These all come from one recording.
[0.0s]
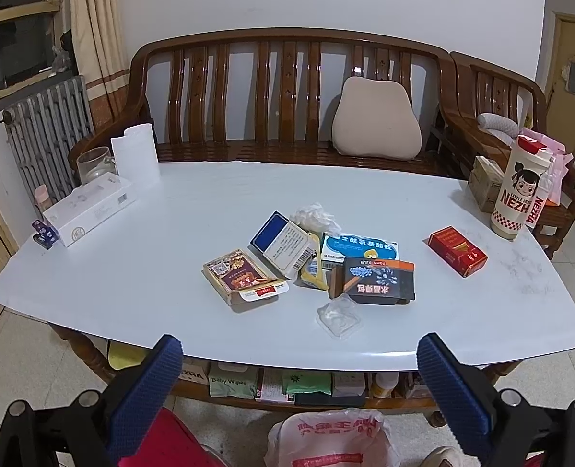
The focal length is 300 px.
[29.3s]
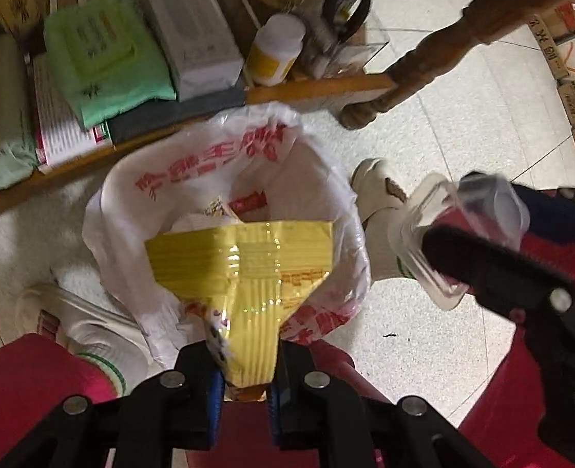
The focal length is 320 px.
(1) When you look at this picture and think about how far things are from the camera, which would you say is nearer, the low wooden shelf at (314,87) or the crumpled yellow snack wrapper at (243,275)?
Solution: The crumpled yellow snack wrapper.
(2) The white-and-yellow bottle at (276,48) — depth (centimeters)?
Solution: Approximately 27.1 centimetres.
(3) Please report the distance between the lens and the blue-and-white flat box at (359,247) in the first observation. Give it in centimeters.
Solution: Approximately 39.5 centimetres.
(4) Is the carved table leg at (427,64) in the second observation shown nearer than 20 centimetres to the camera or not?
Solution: No.
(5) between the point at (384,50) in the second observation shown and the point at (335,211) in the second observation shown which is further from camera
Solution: The point at (384,50) in the second observation shown.
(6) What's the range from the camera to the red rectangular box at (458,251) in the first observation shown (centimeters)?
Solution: Approximately 38.7 centimetres.
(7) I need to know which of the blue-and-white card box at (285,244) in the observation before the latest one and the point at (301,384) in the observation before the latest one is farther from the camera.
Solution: The point at (301,384) in the observation before the latest one.
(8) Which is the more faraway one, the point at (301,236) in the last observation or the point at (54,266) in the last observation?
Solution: The point at (54,266) in the last observation.
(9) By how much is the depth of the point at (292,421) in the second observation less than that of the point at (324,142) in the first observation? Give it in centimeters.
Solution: 132.1 centimetres.
